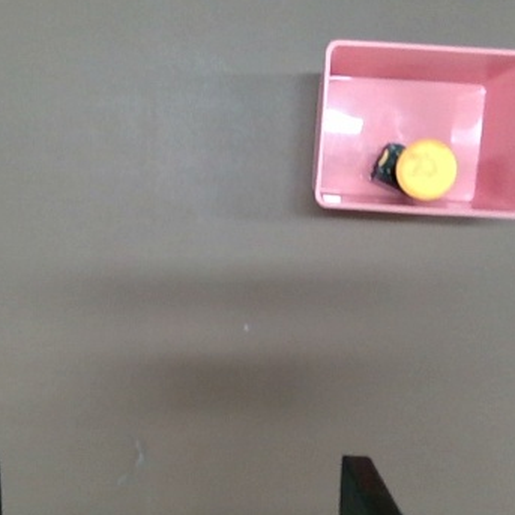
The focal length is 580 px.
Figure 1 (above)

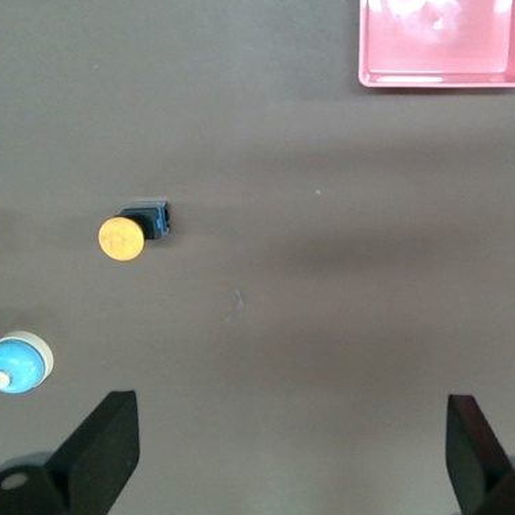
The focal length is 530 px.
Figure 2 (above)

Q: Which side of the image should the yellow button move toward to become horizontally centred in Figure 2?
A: Right
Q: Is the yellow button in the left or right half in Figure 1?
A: Right
